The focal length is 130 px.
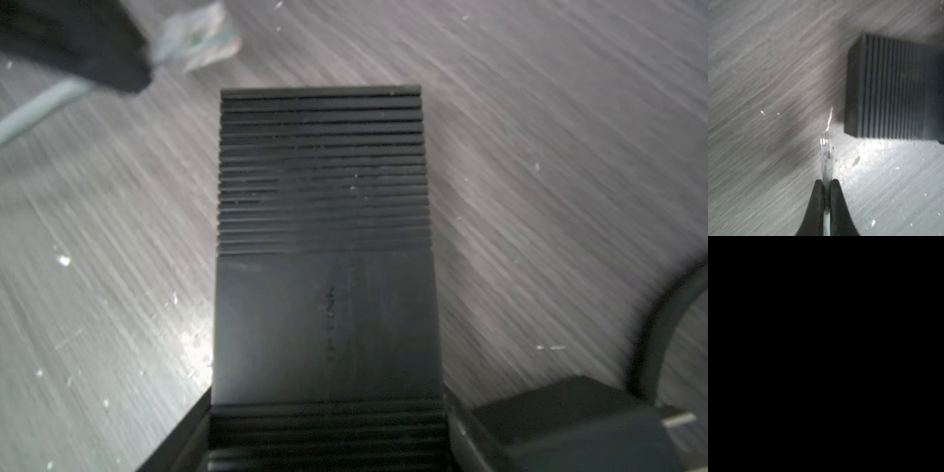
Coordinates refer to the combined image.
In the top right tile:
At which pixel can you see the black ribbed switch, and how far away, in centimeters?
(887,85), 8.9 centimeters

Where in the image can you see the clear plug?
(826,149)

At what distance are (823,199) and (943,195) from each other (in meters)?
0.159

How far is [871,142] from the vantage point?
0.129 meters

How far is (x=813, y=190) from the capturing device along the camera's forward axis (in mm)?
87

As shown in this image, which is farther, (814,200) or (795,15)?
(795,15)

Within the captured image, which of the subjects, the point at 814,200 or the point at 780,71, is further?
the point at 780,71

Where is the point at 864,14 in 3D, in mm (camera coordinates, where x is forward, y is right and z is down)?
(107, 32, -81)

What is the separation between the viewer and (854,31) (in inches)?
4.28

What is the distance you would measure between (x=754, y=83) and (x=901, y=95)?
0.363ft

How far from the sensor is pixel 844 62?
0.367 feet

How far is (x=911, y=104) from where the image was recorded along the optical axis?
0.302ft

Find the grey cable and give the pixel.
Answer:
[826,171]

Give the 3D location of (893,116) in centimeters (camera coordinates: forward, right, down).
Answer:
(9.0, 4.6, -0.1)

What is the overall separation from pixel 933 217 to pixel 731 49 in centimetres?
25.7

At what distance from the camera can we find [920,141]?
13.7 centimetres

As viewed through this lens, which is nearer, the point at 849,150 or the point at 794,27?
the point at 794,27

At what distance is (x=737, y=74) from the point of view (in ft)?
0.333

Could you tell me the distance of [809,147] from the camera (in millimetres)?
120

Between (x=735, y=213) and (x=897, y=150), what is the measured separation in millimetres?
161
